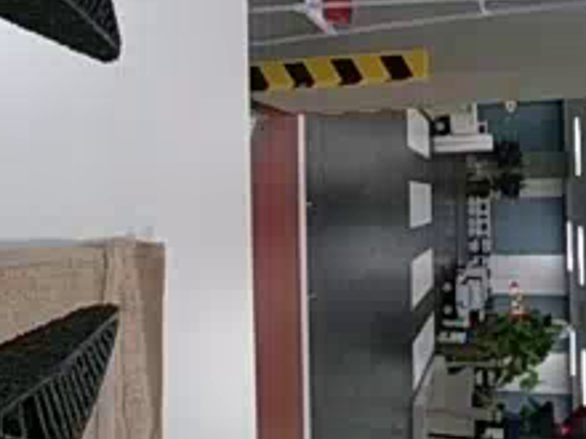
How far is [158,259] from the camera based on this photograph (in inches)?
16.02

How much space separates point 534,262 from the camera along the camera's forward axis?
12.965 m

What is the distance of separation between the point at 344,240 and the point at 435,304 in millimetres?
4915

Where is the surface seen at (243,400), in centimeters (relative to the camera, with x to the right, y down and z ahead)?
(-4.5, 17.2, 56.9)

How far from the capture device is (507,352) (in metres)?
8.467

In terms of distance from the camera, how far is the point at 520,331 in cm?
878.8

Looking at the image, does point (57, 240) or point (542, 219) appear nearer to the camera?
point (57, 240)

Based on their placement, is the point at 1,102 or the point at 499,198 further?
the point at 499,198

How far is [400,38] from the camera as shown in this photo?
6.676 ft

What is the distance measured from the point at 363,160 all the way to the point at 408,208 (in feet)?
7.041

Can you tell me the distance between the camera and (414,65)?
203.8cm

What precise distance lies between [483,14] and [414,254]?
5293mm

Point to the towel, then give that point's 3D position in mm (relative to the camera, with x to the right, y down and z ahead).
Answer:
(137, 395), at (-104, 118, 408)

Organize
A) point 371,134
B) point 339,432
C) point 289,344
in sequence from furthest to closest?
point 371,134 → point 339,432 → point 289,344

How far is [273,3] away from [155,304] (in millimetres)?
2012

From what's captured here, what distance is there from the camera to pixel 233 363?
0.546m

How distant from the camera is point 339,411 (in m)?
3.818

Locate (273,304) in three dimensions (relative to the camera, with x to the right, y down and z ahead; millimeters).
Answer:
(-87, 398, 2772)
